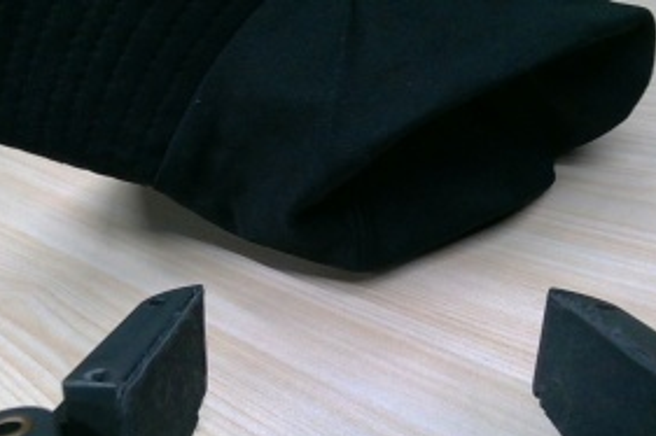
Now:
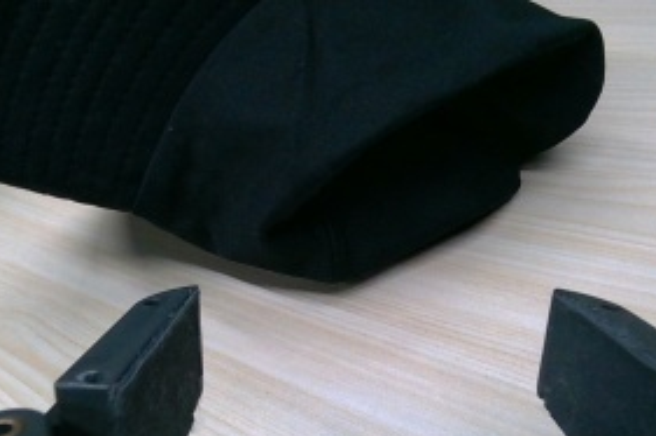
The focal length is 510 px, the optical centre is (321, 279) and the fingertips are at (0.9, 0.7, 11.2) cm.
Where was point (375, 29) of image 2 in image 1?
[422, 5]
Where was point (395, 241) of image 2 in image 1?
[425, 232]
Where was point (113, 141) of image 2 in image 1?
[135, 110]
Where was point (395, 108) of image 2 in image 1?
[439, 92]
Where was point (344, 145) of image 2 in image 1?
[383, 129]
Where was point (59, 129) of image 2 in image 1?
[79, 94]
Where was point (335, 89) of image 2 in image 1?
[376, 68]
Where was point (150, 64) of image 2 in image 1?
[179, 30]
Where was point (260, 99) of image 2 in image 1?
[296, 74]
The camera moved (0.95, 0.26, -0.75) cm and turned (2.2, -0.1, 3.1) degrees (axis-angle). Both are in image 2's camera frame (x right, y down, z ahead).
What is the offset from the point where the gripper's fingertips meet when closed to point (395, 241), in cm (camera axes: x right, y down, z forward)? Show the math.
Same point in image 1: (425, 232)
Lens distortion: small
With the camera's turn undone = (425, 232) rotated by (-2.2, 0.1, -3.1) degrees = (423, 246)
Parallax in x = 423 - 395 = 28 px
Pixels from centre = 423 - 321 = 102 px
Depth = (focal length × move right - pixels from centre × move ahead) / parallax = (510 × 0.95 - 102 × (-0.75)) / 28 = (484.5 - (-76.5)) / 28 = 561 / 28 = 20.0 cm
Right of the camera = (x - centre x) × depth / focal length = (395 - 321) × 20.0 / 510 = 2.9 cm
Down from the camera = (y - centre y) × depth / focal length = (241 - 279) × 20.0 / 510 = -1.5 cm
From the fingertips = (right, down, depth) - fingertips = (2.9, -1.5, 20.0) - (0.9, 0.7, 11.2) = (2.0, -2.2, 8.8) cm
Between the fingers? no
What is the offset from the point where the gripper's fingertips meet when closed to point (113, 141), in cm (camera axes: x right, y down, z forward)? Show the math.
Same point in image 1: (135, 110)
Lens distortion: small
With the camera's turn undone = (135, 110) rotated by (-2.2, 0.1, -3.1) degrees = (130, 142)
Parallax in x = 130 - 113 = 17 px
Pixels from centre = 130 - 321 = -191 px
Depth = (focal length × move right - pixels from centre × move ahead) / parallax = (510 × 0.95 - (-191) × (-0.75)) / 17 = (484.5 - 143.25) / 17 = 341.25 / 17 = 20.1 cm
Right of the camera = (x - centre x) × depth / focal length = (113 - 321) × 20.1 / 510 = -8.2 cm
Down from the camera = (y - centre y) × depth / focal length = (141 - 279) × 20.1 / 510 = -5.4 cm
From the fingertips = (right, down, depth) - fingertips = (-8.2, -5.4, 20.1) - (0.9, 0.7, 11.2) = (-9.1, -6.1, 8.9) cm
Between the fingers? no
